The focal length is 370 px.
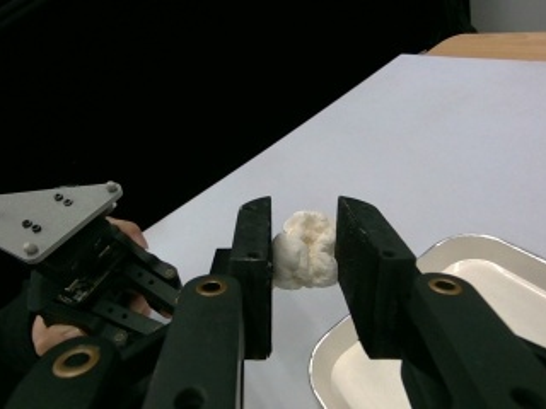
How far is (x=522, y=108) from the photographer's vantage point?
13.52 inches

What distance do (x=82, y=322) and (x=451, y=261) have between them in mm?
239

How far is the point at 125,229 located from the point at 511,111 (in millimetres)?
356

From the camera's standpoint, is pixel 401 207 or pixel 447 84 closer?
pixel 401 207

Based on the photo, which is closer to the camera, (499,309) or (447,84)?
(499,309)

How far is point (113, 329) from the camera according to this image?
0.728 feet

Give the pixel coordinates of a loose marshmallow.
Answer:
(304, 249)

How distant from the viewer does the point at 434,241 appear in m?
0.277

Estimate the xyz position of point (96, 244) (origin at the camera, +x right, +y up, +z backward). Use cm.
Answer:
(-10.9, -2.5, -22.9)

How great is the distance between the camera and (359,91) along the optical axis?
0.551m

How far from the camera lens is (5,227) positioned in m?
0.189

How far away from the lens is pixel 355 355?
0.236m

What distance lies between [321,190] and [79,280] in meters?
0.250

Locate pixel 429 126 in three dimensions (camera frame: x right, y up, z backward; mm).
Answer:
(165, 82, -392)

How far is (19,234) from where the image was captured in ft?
0.621

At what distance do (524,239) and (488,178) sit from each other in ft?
0.235

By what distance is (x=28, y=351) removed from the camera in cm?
26.0

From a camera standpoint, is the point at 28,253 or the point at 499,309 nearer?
the point at 28,253
